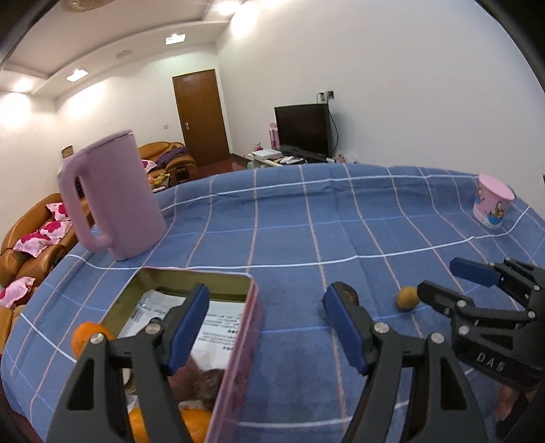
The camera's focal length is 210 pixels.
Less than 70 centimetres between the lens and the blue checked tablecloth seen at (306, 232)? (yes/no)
yes

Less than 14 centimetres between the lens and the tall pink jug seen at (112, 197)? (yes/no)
no

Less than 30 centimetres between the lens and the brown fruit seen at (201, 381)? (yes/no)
yes

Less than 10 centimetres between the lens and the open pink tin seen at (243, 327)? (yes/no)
no

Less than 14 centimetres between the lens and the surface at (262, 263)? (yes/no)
no

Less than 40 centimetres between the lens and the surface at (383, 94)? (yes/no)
no

